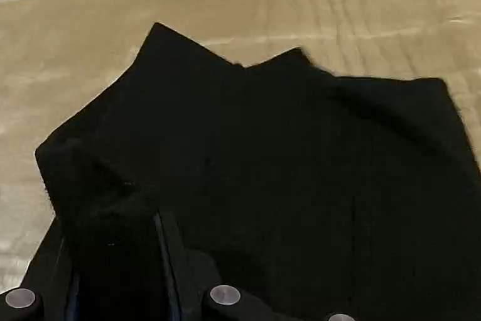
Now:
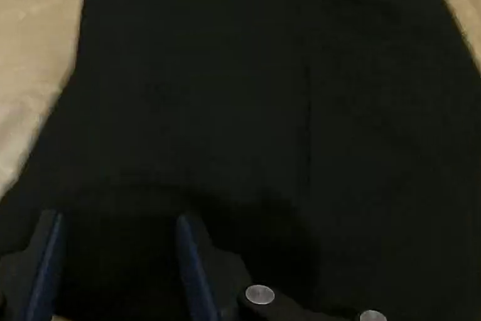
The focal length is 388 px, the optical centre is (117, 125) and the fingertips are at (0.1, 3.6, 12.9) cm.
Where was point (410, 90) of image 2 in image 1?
[419, 216]
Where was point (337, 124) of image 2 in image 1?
[350, 250]
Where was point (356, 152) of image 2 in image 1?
[364, 277]
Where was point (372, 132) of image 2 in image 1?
[380, 258]
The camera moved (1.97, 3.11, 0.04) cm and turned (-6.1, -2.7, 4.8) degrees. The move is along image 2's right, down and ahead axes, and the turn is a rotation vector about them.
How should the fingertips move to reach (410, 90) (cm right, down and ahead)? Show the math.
In image 1: (419, 216)
Lens distortion: too large to triangulate
Depth by eye: about 12.2 cm
Right of the camera: about 11.7 cm
Down from the camera: about -1.4 cm
Offset = (right, down, depth) - fingertips = (11.7, -1.4, 12.2) - (0.1, 3.6, 12.9) = (11.6, -5.0, -0.7) cm
Would the fingertips close on that exact spot? no
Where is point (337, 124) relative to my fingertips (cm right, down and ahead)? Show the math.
In image 1: (350, 250)
Lens distortion: too large to triangulate
Depth by eye: about 12.9 cm
Right of the camera: about 8.3 cm
Down from the camera: about 0.0 cm
Offset = (right, down, depth) - fingertips = (8.3, 0.0, 12.9) - (0.1, 3.6, 12.9) = (8.2, -3.6, 0.0) cm
Would the fingertips close on that exact spot? no
